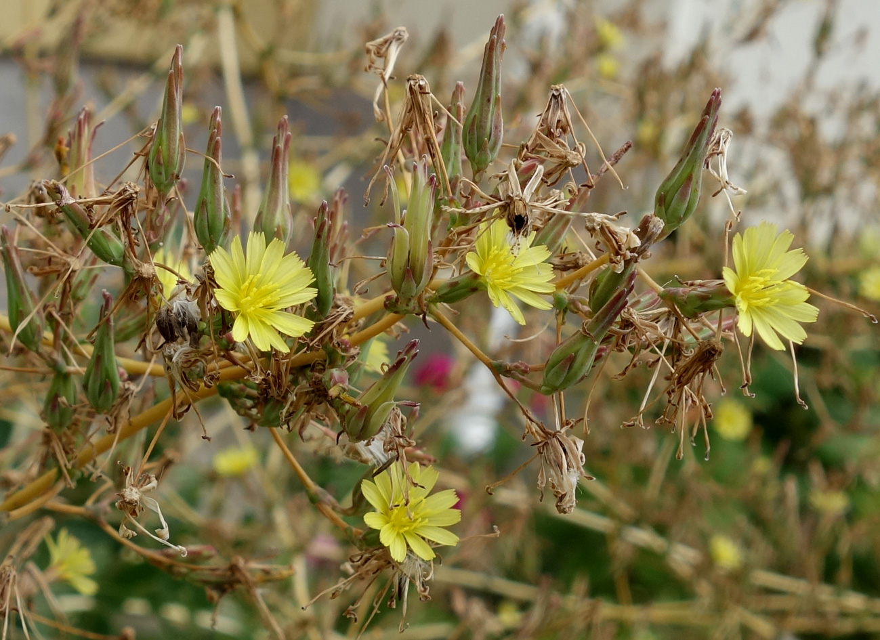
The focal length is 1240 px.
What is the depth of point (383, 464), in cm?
12.8
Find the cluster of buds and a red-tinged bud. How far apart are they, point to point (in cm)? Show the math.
Cluster of buds: at (412, 235), depth: about 11.9 cm
Red-tinged bud: at (277, 190), depth: about 13.0 cm
Gap in the image plane: about 1.5 cm
Depth gap = 13.0 - 11.9 = 1.1 cm
Distance = sqrt(gap in the image plane^2 + depth gap^2) = sqrt(1.5^2 + 1.1^2) = 1.9 cm
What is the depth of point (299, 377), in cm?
12.6
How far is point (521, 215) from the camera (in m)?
0.120
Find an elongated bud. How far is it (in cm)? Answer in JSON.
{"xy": [486, 106], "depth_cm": 12.9}
